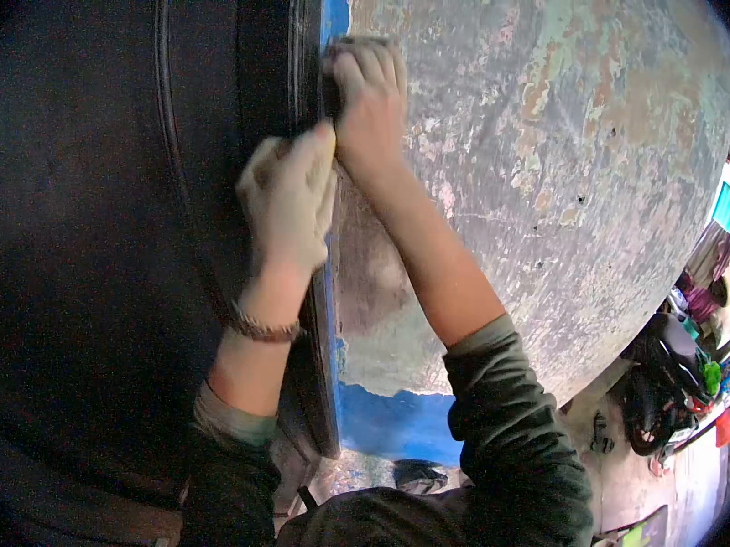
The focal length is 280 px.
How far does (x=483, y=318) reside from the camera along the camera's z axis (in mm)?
250

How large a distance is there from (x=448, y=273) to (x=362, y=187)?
10.8cm

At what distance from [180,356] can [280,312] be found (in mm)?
111

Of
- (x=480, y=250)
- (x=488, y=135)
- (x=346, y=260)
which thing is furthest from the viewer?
(x=346, y=260)

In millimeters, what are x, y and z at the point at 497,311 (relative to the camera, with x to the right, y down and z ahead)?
(131, 38, 254)

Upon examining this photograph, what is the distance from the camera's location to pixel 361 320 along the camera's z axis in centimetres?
49.4

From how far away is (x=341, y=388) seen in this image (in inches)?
27.46

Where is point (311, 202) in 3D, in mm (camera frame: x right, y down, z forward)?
(-38, -50, 193)

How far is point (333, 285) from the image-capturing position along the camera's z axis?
0.452 m

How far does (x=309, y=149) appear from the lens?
0.606 feet

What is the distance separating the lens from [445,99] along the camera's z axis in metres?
0.239

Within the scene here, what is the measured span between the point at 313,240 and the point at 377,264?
21.0 centimetres

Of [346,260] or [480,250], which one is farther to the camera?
[346,260]

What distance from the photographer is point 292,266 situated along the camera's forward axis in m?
0.195

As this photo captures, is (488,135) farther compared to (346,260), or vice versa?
(346,260)

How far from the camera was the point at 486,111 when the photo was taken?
234mm

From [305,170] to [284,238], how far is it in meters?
0.050

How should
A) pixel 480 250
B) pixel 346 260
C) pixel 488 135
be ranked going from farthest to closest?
pixel 346 260 → pixel 480 250 → pixel 488 135

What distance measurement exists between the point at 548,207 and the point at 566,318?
21.0 centimetres

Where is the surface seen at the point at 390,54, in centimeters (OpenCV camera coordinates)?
(2.4, -19.8, 19.7)

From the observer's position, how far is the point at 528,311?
38.6 cm

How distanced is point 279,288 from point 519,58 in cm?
30.7
